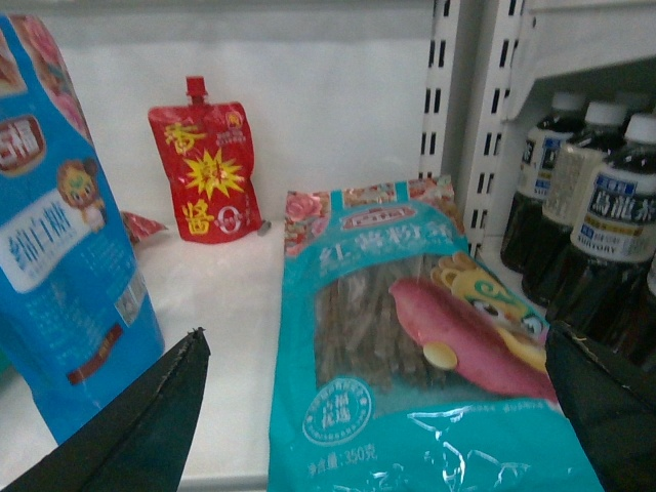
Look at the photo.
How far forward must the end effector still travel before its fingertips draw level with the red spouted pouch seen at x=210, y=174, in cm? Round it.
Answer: 35
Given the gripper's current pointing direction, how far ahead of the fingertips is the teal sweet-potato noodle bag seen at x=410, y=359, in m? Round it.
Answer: 0.11
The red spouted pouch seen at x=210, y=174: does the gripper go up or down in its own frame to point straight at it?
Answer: down
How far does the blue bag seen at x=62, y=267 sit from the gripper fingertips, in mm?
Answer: 209
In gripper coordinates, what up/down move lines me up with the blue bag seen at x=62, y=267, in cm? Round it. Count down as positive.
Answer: 5
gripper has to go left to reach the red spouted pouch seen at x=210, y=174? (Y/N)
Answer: Y
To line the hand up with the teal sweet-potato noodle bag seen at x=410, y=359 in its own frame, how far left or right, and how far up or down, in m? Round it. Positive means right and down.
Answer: (0.04, 0.11)
